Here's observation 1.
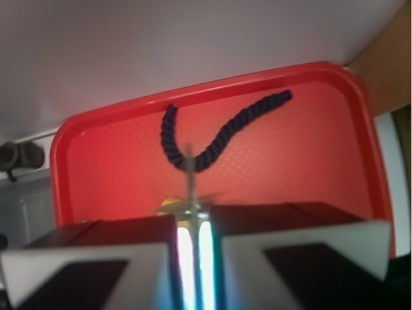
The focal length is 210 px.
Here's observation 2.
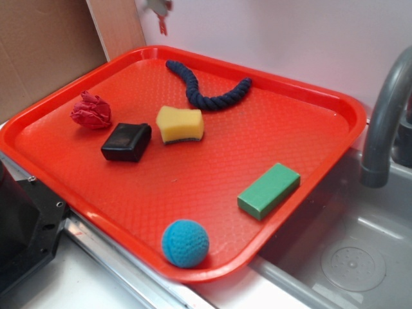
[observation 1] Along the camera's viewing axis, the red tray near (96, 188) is 27.9 centimetres out.
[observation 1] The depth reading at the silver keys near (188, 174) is 26.4 centimetres.
